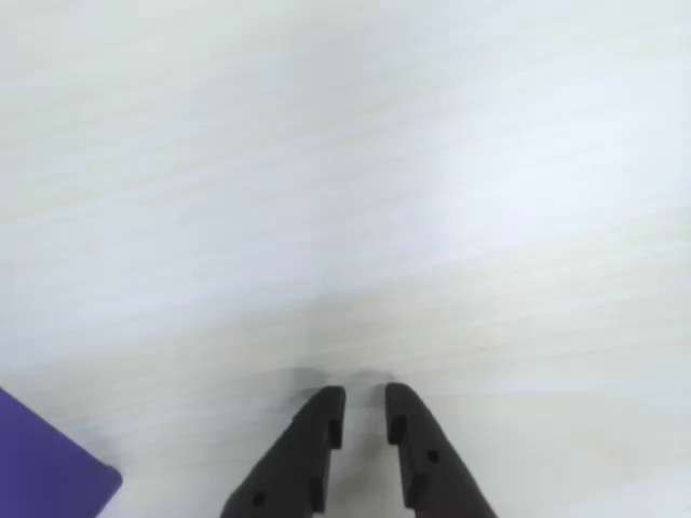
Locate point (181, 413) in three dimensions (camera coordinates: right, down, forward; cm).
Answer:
(-4.6, 4.5, 13.0)

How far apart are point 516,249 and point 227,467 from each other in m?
0.119

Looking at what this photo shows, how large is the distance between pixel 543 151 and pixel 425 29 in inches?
2.06

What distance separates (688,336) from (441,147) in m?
0.094

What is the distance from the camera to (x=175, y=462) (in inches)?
5.14

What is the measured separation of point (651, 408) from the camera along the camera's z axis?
0.113 metres

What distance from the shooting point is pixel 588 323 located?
0.376 ft

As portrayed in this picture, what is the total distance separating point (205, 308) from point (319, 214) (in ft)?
0.164

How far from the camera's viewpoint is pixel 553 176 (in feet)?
0.373

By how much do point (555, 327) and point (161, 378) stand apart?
0.130 metres

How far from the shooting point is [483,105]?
0.115 metres

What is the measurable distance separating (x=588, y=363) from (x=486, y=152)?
7.2 centimetres

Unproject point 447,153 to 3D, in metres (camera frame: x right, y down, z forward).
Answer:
(0.041, -0.040, 0.117)

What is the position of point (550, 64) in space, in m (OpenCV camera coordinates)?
(0.070, -0.066, 0.112)

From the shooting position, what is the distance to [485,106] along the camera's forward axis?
11.5 centimetres

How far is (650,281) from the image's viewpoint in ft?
0.366

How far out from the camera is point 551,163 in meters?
0.114

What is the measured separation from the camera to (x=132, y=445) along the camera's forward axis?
13.2 centimetres
